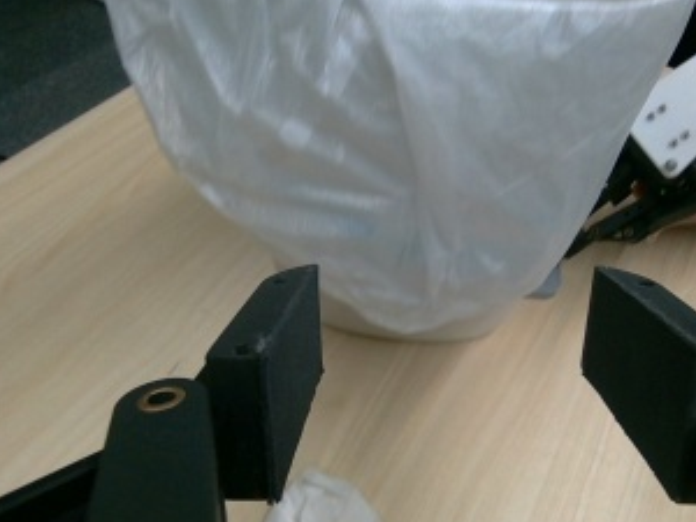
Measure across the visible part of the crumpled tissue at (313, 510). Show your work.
True size ~ 6.1 cm
Edge pixels: (270, 510), (377, 510)
Apparent size = 377 - 270 = 107 px
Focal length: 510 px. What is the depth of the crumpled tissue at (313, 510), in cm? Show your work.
Distance from the camera = focal length * true size / apparent size = 510 * 6.1 / 107 = 29.1 cm
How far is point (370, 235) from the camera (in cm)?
20.3
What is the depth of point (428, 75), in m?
0.157
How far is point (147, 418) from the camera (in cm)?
6.1
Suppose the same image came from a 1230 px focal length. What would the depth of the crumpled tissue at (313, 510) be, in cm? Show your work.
Distance from the camera = focal length * true size / apparent size = 1230 * 6.1 / 107 = 70.1 cm
